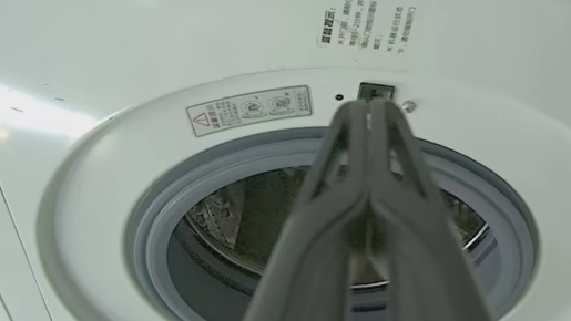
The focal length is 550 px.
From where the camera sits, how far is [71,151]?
377 mm

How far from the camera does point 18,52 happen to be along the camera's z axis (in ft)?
1.05

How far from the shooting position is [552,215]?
41.1 cm

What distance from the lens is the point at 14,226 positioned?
44.3 cm

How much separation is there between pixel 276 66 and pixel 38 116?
0.510 ft

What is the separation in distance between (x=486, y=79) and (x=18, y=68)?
0.27 meters

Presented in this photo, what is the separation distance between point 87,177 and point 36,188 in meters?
0.03

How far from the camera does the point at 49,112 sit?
0.35 metres

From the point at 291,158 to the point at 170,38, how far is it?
4.93 inches

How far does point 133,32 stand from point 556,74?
236 mm

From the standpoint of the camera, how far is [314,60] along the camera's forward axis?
30.0 centimetres

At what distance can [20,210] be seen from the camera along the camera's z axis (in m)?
0.43

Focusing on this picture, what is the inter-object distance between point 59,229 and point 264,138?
0.19 meters

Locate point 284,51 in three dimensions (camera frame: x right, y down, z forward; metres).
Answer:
(-0.001, -0.060, 0.299)

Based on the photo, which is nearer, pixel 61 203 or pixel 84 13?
pixel 84 13

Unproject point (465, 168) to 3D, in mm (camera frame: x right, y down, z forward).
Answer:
(127, 6, 379)

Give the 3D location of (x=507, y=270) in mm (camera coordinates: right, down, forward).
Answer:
(190, 95, 463)

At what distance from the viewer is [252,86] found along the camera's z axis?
1.129ft

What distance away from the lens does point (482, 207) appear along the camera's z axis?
39.5cm
